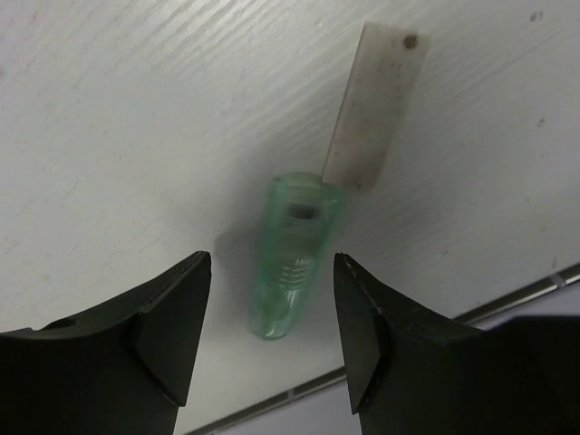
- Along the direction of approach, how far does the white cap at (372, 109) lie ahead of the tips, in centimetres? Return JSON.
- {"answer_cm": 2.3}
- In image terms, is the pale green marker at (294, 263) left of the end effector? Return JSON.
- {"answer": false}
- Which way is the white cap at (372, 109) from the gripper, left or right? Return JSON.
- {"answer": "right"}
